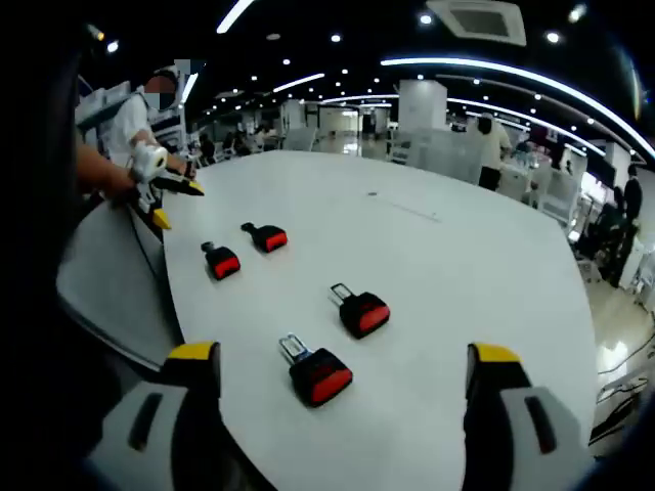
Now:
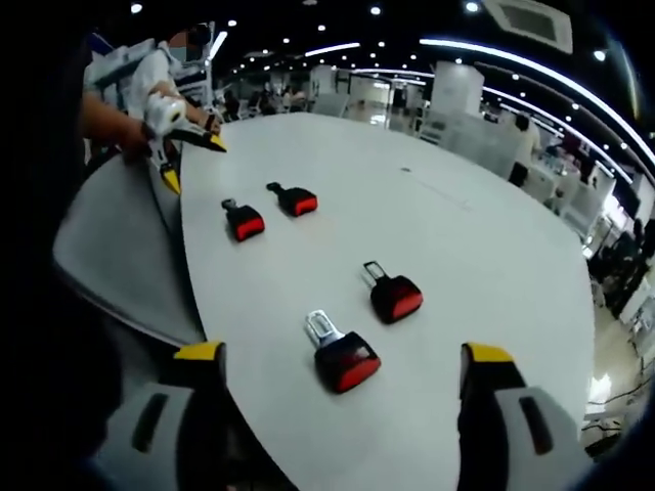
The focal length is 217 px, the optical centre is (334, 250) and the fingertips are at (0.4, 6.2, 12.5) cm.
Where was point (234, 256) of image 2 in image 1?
[215, 293]
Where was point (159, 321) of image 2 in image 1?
[150, 352]
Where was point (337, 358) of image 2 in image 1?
[310, 373]
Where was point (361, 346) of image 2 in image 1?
[331, 360]
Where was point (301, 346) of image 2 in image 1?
[278, 366]
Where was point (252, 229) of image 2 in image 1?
[229, 268]
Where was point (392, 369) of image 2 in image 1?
[365, 380]
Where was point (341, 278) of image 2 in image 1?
[311, 302]
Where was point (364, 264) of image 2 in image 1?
[332, 287]
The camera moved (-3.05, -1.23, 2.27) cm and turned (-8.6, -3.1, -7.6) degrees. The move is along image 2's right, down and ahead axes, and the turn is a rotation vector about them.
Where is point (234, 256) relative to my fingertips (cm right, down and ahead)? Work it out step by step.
Same point in image 1: (215, 293)
Lens distortion: too large to triangulate
Depth ≈ 29.5 cm
Right of the camera ≈ -14.5 cm
Down from the camera ≈ 0.8 cm
From the fingertips = (right, down, depth) - fingertips = (-14.5, 0.8, 29.5) - (0.4, 6.2, 12.5) = (-14.9, -5.4, 17.0) cm
Between the fingers? no
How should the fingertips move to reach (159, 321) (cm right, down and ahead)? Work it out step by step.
Same point in image 1: (150, 352)
Lens distortion: too large to triangulate
Depth ≈ 15.4 cm
Right of the camera ≈ -17.3 cm
Down from the camera ≈ 7.0 cm
From the fingertips = (right, down, depth) - fingertips = (-17.3, 7.0, 15.4) - (0.4, 6.2, 12.5) = (-17.7, 0.8, 2.9) cm
Between the fingers? no
